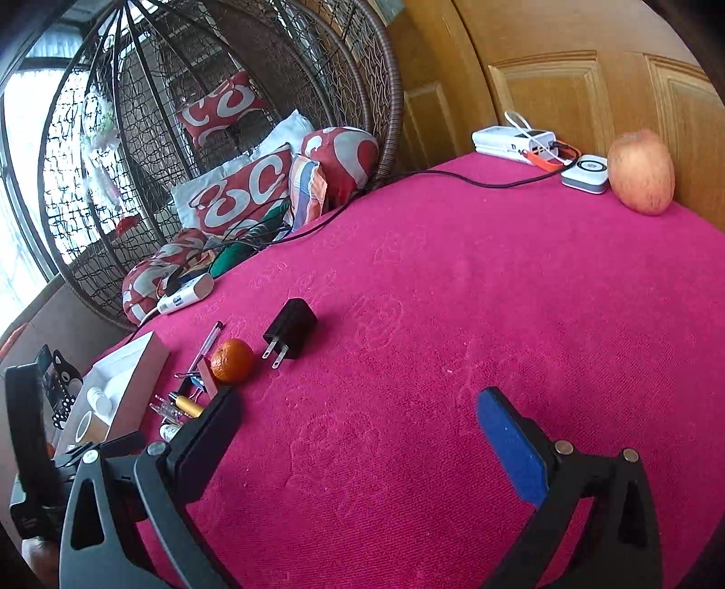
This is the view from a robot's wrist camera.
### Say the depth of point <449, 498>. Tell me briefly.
In camera coordinates, point <449, 498> has a depth of 0.101 meters.

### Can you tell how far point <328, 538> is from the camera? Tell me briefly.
Point <328, 538> is at a depth of 0.104 meters.

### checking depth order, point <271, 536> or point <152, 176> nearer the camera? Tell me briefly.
Of point <271, 536> and point <152, 176>, the shallower in depth is point <271, 536>.

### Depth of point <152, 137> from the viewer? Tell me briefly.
From where the picture was taken, point <152, 137> is about 0.662 meters away.

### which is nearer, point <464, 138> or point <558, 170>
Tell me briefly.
For point <464, 138> versus point <558, 170>, closer to the camera is point <558, 170>.

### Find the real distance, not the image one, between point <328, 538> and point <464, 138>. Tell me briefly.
distance from point <328, 538> to point <464, 138> is roughly 0.665 meters

